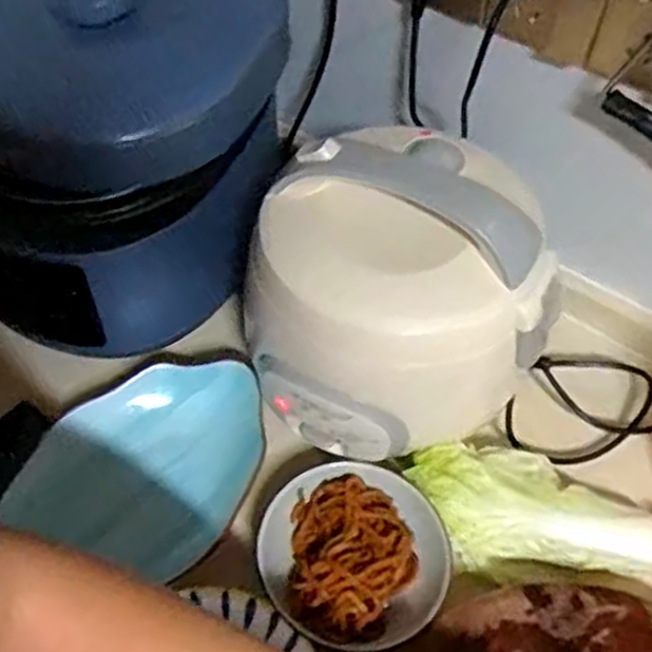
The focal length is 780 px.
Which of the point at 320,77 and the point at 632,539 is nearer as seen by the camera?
the point at 632,539

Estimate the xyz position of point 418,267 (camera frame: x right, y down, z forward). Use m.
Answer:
(0.062, -0.040, 0.541)

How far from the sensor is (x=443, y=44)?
0.649 metres

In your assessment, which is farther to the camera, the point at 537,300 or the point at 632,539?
the point at 632,539

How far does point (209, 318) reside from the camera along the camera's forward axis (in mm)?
719

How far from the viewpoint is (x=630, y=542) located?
24.07 inches

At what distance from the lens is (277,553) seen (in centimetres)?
59.9

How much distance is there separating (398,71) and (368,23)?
1.96 inches

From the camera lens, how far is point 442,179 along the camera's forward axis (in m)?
0.566

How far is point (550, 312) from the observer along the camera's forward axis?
579 millimetres

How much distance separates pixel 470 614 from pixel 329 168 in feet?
1.079

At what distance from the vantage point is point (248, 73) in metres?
0.606

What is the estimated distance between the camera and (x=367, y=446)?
59.0 cm

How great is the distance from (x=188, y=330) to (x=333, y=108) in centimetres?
26.5

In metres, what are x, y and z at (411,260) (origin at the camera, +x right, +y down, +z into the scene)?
(0.058, -0.046, 0.543)

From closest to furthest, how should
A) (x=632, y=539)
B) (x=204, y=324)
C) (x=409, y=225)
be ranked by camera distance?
(x=409, y=225)
(x=632, y=539)
(x=204, y=324)

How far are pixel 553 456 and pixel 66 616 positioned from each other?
0.439 meters

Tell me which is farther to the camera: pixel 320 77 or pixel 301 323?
pixel 320 77

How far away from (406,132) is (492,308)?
0.538 feet

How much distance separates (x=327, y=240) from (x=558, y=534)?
28.2 centimetres

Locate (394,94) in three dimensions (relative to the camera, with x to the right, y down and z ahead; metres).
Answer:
(0.062, -0.213, 0.717)

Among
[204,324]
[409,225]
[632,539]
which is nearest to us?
[409,225]

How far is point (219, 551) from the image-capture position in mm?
585
